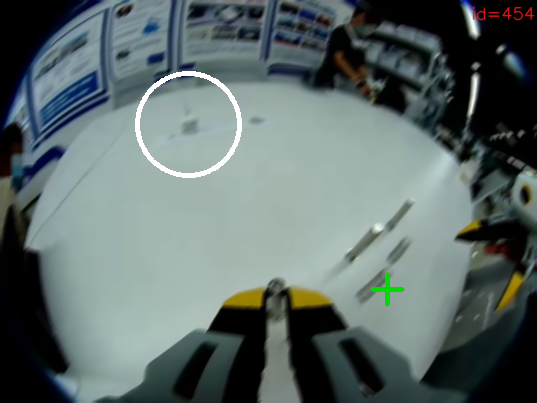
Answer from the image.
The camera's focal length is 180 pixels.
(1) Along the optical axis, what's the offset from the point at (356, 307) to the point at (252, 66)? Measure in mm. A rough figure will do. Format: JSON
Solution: {"estimate_mm": 628}
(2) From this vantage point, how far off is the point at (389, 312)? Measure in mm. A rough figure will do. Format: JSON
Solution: {"estimate_mm": 146}
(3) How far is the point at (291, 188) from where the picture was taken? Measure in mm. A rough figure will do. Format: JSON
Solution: {"estimate_mm": 261}
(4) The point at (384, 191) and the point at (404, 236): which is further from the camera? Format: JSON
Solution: {"estimate": "point at (384, 191)"}
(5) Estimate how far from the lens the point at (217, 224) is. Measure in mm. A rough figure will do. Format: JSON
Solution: {"estimate_mm": 204}
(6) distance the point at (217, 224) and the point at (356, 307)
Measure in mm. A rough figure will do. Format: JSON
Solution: {"estimate_mm": 185}
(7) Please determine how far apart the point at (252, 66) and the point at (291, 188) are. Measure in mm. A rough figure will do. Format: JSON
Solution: {"estimate_mm": 932}
